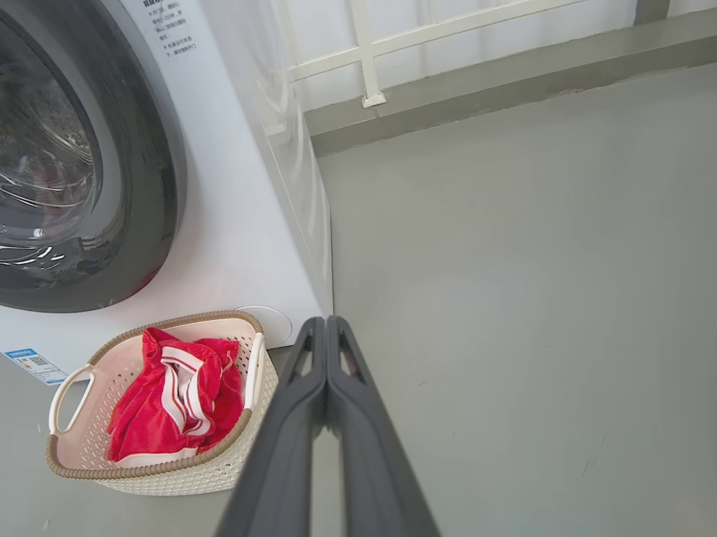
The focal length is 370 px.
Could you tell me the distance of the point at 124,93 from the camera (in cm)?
32.2

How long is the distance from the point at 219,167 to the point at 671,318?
0.66 meters

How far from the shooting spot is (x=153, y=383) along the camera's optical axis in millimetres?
528

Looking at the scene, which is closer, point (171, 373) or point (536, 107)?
point (171, 373)

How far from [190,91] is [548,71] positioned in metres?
1.18

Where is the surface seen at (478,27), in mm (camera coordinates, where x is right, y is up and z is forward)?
(368, 752, 1233)

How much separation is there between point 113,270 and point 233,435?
26.9 cm

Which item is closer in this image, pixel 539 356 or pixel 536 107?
pixel 539 356

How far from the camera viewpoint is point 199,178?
1.371ft

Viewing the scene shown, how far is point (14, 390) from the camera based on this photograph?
0.72 meters

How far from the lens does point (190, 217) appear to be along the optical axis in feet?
1.47

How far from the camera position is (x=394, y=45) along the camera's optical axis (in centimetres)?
124.1

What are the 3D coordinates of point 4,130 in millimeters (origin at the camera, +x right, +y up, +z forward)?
(-422, 169, 391)

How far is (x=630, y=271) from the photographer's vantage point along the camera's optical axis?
65.0cm

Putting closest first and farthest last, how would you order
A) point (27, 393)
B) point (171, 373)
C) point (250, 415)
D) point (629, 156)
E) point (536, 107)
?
point (250, 415) < point (171, 373) < point (27, 393) < point (629, 156) < point (536, 107)

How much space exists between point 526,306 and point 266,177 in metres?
0.47

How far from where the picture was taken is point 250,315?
52.4cm

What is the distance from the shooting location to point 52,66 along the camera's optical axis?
0.32 metres

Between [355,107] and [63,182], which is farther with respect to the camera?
[355,107]

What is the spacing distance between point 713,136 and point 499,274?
641mm

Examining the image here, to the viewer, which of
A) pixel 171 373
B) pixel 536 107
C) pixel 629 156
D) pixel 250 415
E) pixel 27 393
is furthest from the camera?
pixel 536 107

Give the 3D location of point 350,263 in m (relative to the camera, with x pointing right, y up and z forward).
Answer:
(-0.020, 0.011, 0.816)

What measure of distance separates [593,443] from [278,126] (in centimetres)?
58.5
